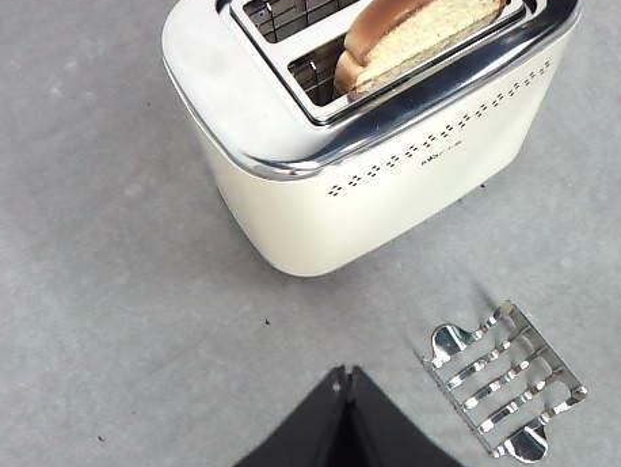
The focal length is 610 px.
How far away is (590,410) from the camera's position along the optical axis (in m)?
0.444

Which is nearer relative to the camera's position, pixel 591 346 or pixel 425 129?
pixel 425 129

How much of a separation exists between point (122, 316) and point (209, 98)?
0.732 ft

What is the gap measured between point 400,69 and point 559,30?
10.3 centimetres

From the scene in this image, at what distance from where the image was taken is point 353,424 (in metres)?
0.105

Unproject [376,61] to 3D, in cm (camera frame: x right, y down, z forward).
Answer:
(3.7, -9.5, 34.4)

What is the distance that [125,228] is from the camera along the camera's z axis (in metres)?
0.534

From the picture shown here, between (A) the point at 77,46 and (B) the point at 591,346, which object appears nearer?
(B) the point at 591,346

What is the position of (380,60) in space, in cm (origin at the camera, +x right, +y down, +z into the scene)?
(3.9, -9.6, 34.5)

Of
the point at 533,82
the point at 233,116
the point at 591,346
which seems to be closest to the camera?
the point at 233,116

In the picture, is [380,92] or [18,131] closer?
[380,92]

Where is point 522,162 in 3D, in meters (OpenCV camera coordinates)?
(0.186, -0.063, 0.534)

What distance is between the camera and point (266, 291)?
50.1cm

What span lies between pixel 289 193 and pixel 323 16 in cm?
14.7

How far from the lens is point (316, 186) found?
353 millimetres

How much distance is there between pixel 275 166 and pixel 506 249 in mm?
248

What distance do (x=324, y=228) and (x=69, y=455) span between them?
25.3 centimetres

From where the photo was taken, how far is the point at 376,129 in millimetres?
343

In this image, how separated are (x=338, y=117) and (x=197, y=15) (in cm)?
11.1

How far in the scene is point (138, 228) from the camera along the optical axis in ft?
1.749

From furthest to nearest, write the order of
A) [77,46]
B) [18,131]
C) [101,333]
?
1. [77,46]
2. [18,131]
3. [101,333]

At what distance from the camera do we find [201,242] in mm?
524

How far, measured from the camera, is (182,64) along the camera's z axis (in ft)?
1.203
